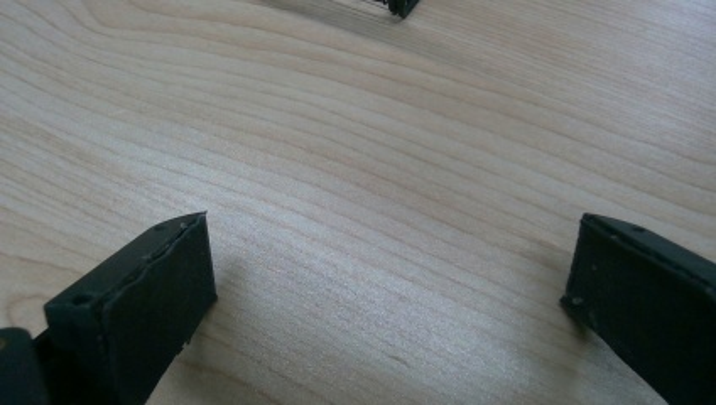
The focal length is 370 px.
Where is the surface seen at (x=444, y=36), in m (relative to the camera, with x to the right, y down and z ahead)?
(0.035, -0.067, 0.148)

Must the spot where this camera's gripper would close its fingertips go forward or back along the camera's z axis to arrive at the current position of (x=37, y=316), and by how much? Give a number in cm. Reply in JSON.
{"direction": "back", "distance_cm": 2.4}

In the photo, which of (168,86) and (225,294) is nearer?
(225,294)

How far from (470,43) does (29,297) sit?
0.168m

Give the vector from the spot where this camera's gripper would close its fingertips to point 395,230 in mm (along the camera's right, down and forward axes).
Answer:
(3, 2, 0)

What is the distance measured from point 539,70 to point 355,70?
0.232 feet

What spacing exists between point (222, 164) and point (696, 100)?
0.172 m

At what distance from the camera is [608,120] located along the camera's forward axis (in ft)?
0.427

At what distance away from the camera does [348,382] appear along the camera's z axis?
0.094 meters

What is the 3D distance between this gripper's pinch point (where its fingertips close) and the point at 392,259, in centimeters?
1.1

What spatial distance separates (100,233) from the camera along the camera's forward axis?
4.38 inches

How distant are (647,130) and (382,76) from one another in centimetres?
9.6

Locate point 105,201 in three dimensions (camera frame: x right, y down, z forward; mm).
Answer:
(-80, 0, 116)

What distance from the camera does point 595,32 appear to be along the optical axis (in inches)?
5.86

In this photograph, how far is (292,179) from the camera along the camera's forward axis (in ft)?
0.392

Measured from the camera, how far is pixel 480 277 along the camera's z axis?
106mm

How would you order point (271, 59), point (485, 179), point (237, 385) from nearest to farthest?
point (237, 385)
point (485, 179)
point (271, 59)

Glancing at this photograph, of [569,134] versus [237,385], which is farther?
[569,134]

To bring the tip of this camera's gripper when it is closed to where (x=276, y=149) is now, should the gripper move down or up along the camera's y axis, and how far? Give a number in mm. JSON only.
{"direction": "up", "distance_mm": 24}

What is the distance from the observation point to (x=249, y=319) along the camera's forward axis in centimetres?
10.1

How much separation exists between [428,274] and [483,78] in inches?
3.13

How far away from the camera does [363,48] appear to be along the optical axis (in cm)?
14.4

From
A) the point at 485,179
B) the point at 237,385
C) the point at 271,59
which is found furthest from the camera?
the point at 271,59

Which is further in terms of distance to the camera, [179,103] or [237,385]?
[179,103]

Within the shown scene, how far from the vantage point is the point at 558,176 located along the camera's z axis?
0.121 m

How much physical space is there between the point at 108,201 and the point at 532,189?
136mm

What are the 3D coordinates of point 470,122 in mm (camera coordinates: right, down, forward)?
(40, -28, 130)
